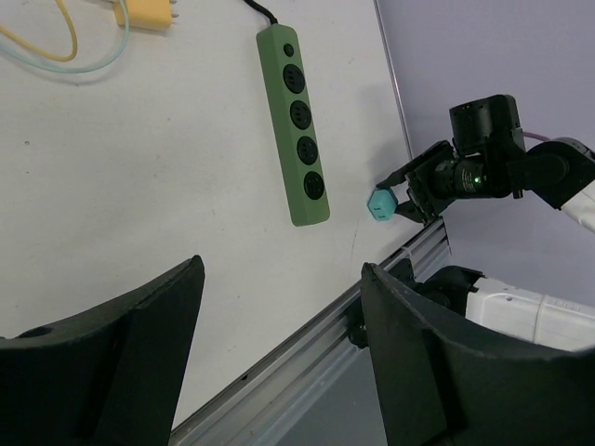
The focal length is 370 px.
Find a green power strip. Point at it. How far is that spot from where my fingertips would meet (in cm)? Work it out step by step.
Where the fingertips would meet: pixel (281, 268), depth ≈ 14.9 cm
Green power strip: pixel (277, 41), depth ≈ 43.8 cm
Forward = object depth − fingertip depth = 43.8 − 14.9 = 28.9 cm
Right of the fingertips ≈ -1.7 cm
Down from the fingertips ≈ -24.0 cm
Straight-line distance = √(forward² + right² + down²) = √(28.9² + (-1.7)² + (-24.0)²) = 37.6 cm
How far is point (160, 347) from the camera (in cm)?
10.4
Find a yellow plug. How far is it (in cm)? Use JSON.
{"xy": [147, 14], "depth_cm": 32.9}
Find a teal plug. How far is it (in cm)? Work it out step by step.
Pixel: (383, 203)
Opposite edges: (367, 205), (397, 205)
Size in the image = 397 − 367 = 30 px
Physical size ≈ 5.0 cm
Depth = focal length × physical size ÷ size in the image = 370 × 5.0 ÷ 30 = 61.7 cm
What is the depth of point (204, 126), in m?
0.391
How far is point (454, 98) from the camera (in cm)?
70.3
